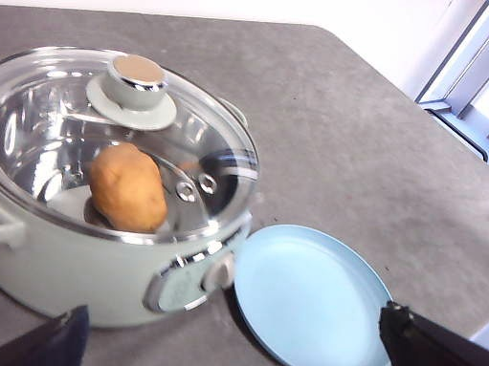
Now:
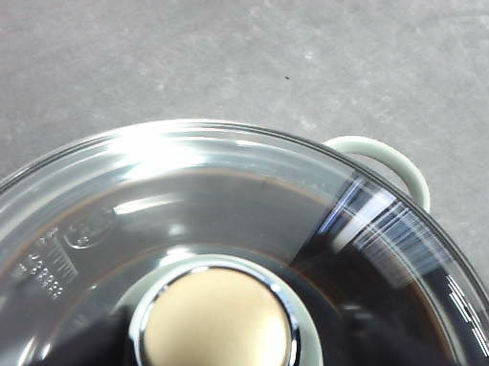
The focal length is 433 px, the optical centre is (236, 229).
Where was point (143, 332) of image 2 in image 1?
[115, 61]
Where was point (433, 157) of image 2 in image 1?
[276, 166]
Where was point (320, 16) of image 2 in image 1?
[226, 87]
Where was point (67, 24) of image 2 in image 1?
[65, 42]
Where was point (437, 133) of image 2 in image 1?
[281, 157]
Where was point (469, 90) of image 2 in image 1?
[305, 144]
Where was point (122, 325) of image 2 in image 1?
on the gripper
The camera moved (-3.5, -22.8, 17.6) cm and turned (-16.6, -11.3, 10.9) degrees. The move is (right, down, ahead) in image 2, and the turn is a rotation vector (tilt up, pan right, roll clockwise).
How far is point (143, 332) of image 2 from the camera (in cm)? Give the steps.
In image 1: (115, 61)
Lens distortion: small
Corrected for the turn = (115, 61) rotated by (16.6, 11.3, -10.9) degrees = (146, -71)
Shift in y = -71 - 332 = -403 px
Pixels from centre = -71 - 229 = -300 px
Depth = (focal length × move down - pixels from centre × move ahead) / shift = (433 × (-22.8) - (-300) × 17.6) / (-403) = (-9872.4 - (-5280)) / (-403) = -4592.4 / (-403) = 11.4 cm
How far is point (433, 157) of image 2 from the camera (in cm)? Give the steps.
In image 1: (276, 166)
Lens distortion: small
Corrected for the turn = (276, 166) rotated by (16.6, 11.3, -10.9) degrees = (346, 7)
Shift in y = 7 - 157 = -150 px
Pixels from centre = 7 - 229 = -222 px
Depth = (focal length × move down - pixels from centre × move ahead) / shift = (433 × (-22.8) - (-222) × 17.6) / (-150) = (-9872.4 - (-3907.2)) / (-150) = -5965.2 / (-150) = 39.8 cm
